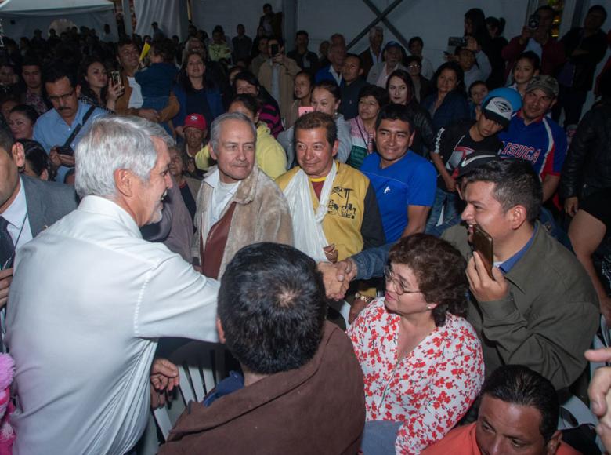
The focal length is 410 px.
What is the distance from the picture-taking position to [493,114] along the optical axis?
3.57m

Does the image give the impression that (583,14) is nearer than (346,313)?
No

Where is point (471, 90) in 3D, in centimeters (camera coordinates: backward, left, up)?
(-580, -236, 195)

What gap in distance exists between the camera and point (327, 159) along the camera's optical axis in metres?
2.94

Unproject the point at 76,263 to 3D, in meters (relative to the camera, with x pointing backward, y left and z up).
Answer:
(-1.39, 0.78, -0.12)

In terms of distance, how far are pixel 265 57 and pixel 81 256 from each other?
28.4 ft

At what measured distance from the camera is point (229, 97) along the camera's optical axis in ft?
19.0

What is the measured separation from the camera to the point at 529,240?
205cm

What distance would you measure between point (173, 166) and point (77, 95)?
58.3 inches

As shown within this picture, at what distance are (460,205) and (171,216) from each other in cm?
251

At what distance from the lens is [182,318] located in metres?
1.53

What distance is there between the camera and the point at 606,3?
23.0ft

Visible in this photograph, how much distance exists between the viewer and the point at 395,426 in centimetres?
198

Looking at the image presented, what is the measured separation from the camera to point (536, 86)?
3951 millimetres

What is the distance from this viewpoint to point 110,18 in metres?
16.8

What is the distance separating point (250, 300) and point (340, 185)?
1.85 m

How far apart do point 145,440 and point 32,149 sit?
2125 mm

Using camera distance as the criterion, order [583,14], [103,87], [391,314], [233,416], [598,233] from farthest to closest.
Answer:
[583,14], [103,87], [598,233], [391,314], [233,416]

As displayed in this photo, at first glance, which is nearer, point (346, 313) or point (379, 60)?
point (346, 313)

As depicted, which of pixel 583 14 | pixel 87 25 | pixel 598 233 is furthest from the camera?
pixel 87 25

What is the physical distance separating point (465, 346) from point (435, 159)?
2.61 m

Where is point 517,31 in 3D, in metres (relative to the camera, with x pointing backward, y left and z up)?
(-8.78, -4.57, 4.21)

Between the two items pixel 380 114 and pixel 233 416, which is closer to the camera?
pixel 233 416
